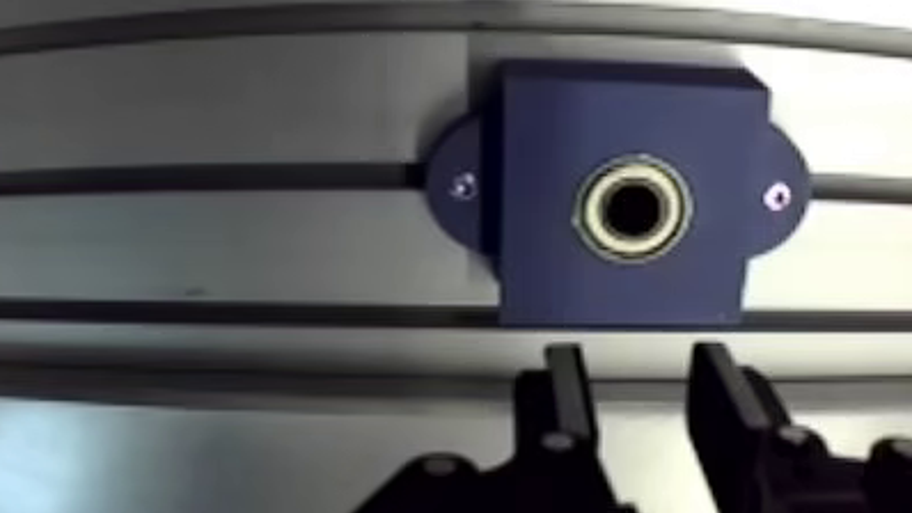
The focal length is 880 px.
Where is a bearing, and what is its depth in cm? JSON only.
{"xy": [633, 170], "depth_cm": 24.0}
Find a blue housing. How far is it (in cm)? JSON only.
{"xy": [537, 129], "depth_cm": 23.6}
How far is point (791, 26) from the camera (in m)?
0.250
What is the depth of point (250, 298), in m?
0.291
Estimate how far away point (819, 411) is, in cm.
30.1
